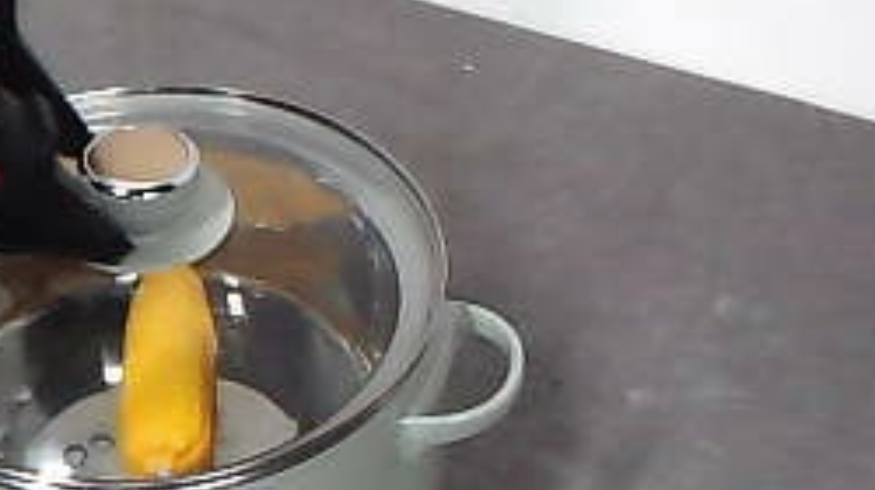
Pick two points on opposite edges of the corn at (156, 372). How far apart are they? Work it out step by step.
Physical size ≈ 3.9 cm
Edge pixels: (124, 372), (218, 372)
Size in pixels = 218 - 124 = 94 px
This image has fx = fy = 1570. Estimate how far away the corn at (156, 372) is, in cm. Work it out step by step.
Depth = focal length × physical size / size in pixels = 1570 × 3.9 / 94 = 65.1 cm
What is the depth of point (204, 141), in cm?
68.1
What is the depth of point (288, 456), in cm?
55.6
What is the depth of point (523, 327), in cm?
79.3
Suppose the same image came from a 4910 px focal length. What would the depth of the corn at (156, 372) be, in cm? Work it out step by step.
Depth = focal length × physical size / size in pixels = 4910 × 3.9 / 94 = 203.7 cm
